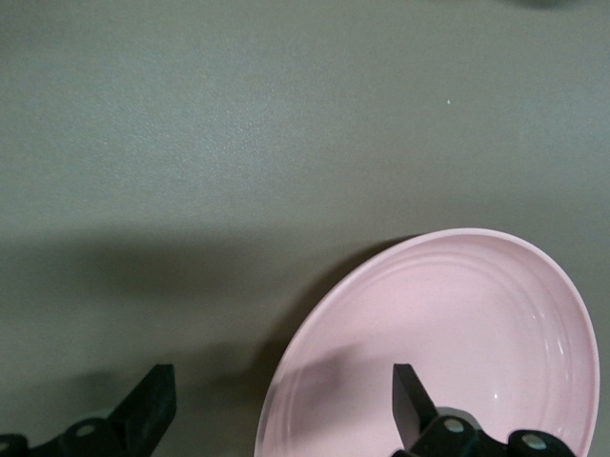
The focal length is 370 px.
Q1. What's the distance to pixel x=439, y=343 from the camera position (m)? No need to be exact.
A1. about 0.20 m

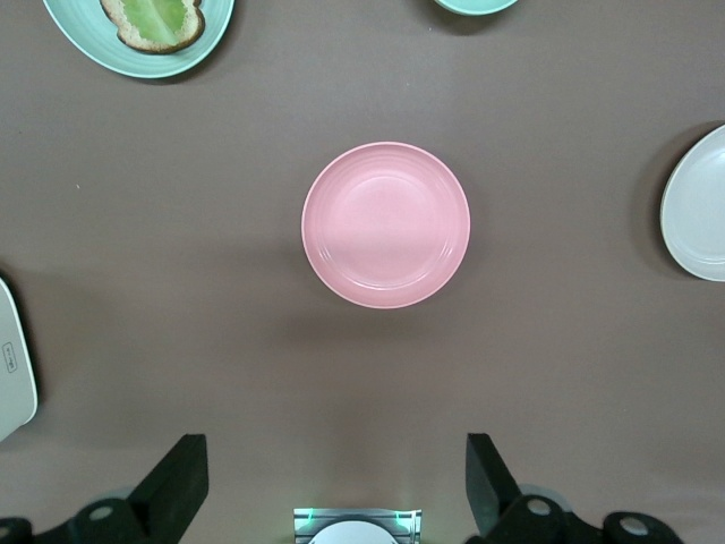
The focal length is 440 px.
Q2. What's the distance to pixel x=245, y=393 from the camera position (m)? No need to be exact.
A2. about 0.60 m

